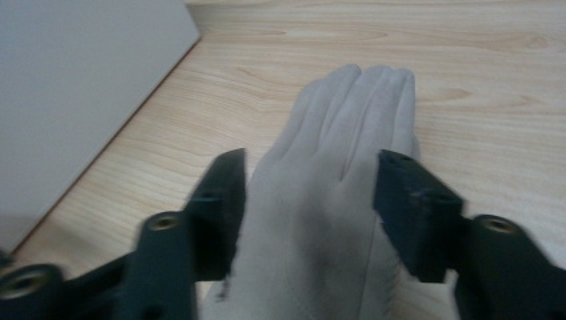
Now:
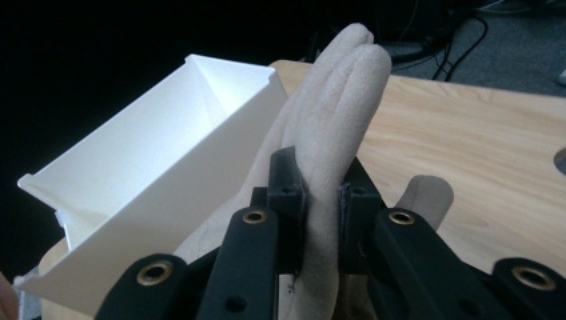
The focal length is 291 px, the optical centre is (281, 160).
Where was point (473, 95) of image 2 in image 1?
out of view
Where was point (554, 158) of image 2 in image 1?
out of view
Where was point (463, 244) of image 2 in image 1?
[370, 54]
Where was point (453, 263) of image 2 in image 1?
on the gripper
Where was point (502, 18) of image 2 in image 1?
out of view
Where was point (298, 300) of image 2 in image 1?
moved
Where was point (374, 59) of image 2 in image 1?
moved
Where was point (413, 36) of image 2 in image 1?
out of view
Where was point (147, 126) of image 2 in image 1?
out of view
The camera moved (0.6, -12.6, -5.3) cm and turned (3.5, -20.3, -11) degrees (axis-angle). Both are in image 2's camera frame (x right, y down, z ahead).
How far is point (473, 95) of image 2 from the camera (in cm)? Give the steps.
In image 1: out of view, so can't triangulate
Depth: about 36.8 cm
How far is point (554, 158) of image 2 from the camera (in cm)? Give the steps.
In image 1: out of view, so can't triangulate
Depth: about 27.7 cm
